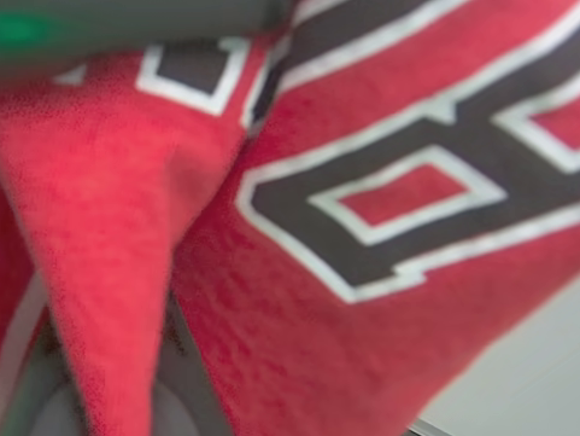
Depth to pixel (543,407), please. Use cm. -> 61.6 centimeters
What's the length of the vector from pixel (544,7) to pixel (453,96) (cm)? -> 1.2 centimeters
Looking at this photo, what's the depth of pixel (575,368) (cm)? -> 58.9 centimeters
Compute the depth of pixel (356,103) in camera coordinates. Use cm. -> 7.7 centimeters
What is the true 3D distance from pixel (543,407) to pixel (356,103) (cm)? -> 61.2 centimeters
